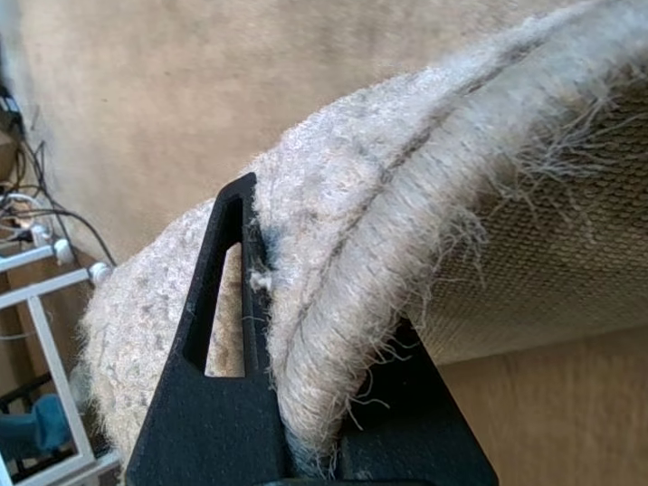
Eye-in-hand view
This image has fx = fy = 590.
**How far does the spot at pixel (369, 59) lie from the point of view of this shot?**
roughly 17.9 inches

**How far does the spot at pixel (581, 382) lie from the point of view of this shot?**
roughly 17.5 inches

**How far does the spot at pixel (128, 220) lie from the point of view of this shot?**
roughly 36.8 inches

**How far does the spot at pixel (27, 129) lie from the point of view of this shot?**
roughly 49.6 inches

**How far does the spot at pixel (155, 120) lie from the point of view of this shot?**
roughly 30.1 inches

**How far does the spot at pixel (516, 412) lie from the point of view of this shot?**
roughly 19.4 inches

